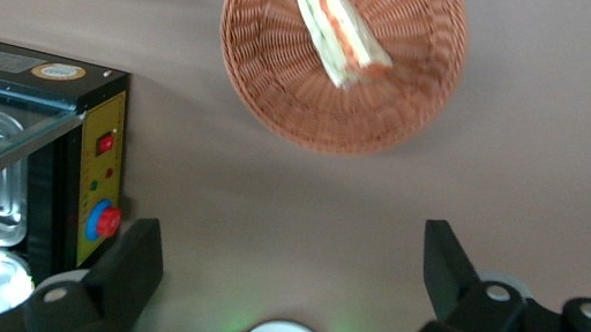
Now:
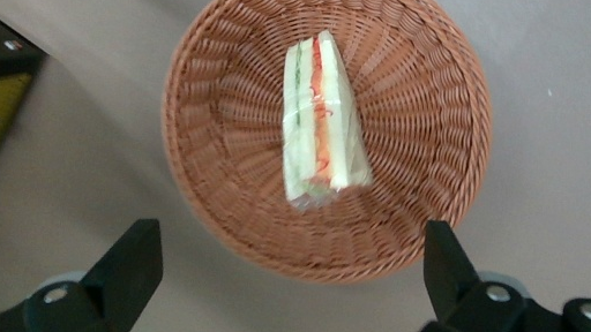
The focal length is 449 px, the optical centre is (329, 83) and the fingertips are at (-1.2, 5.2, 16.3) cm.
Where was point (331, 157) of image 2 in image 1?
[353, 48]
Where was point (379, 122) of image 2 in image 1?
[381, 20]
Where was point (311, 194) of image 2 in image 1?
[350, 77]
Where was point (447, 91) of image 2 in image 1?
out of view
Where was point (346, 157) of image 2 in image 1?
[364, 45]
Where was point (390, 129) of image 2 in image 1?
[391, 22]
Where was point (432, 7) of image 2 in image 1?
out of view
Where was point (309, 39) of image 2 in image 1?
out of view
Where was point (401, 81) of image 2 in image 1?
out of view
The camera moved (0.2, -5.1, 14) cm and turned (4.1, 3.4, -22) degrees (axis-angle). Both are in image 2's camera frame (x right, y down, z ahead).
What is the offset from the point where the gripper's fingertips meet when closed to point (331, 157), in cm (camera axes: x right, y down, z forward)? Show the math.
Match in image 1: (353, 48)
Lens distortion: small
With the camera's turn undone = (353, 48) rotated by (-4.1, -3.4, 22) degrees = (332, 86)
Disparity in y = 86 − 157 = -71 px
Pixels from centre = 86 − 83 = 3 px
Depth = (focal length × move down − pixels from centre × move ahead) / disparity = (449 × (-5.1) − 3 × 14) / (-71) = (-2289.9 − 42) / (-71) = -2331.9 / (-71) = 32.8 cm
Right of the camera = (x − centre x) × depth / focal length = (331 − 329) × 32.8 / 449 = 0.1 cm
Down from the camera = (y − centre y) × depth / focal length = (157 − 83) × 32.8 / 449 = 5.4 cm
From the fingertips = (right, down, depth) − fingertips = (0.1, 5.4, 32.8) − (-1.2, 5.2, 16.3) = (1.3, 0.2, 16.5) cm
Between the fingers? no
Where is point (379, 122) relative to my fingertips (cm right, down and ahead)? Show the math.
Match in image 1: (381, 20)
Lens distortion: small
With the camera's turn undone = (381, 20) rotated by (-4.1, -3.4, 22) degrees = (368, 71)
Disparity in y = 71 − 122 = -51 px
Pixels from centre = 71 − 83 = -12 px
Depth = (focal length × move down − pixels from centre × move ahead) / disparity = (449 × (-5.1) − (-12) × 14) / (-51) = (-2289.9 − (-168)) / (-51) = -2121.9 / (-51) = 41.6 cm
Right of the camera = (x − centre x) × depth / focal length = (379 − 329) × 41.6 / 449 = 4.6 cm
Down from the camera = (y − centre y) × depth / focal length = (122 − 83) × 41.6 / 449 = 3.6 cm
From the fingertips = (right, down, depth) − fingertips = (4.6, 3.6, 41.6) − (-1.2, 5.2, 16.3) = (5.8, -1.6, 25.3) cm
Between the fingers? no
